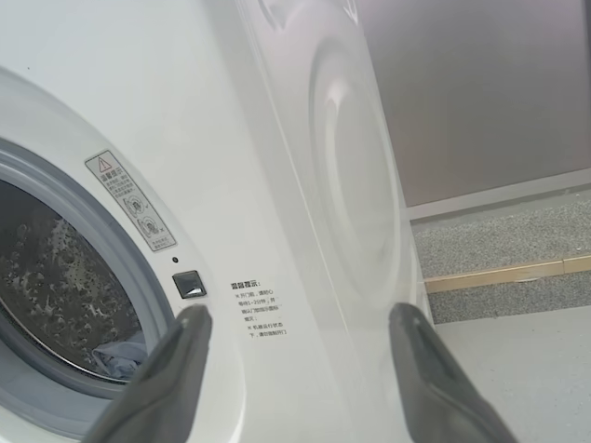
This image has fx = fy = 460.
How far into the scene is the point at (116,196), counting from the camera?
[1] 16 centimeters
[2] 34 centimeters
[2] 34 centimeters
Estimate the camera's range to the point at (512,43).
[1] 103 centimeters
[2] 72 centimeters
[1] 103 centimeters
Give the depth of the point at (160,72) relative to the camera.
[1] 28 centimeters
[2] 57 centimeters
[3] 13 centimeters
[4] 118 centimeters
[1] 28 centimeters
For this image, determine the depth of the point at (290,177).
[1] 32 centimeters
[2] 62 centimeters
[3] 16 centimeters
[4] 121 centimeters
[1] 32 centimeters
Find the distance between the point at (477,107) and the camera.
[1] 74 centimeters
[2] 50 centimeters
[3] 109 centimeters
[3] 109 centimeters
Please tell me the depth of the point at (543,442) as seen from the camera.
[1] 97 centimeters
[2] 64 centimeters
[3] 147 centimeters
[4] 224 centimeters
[2] 64 centimeters
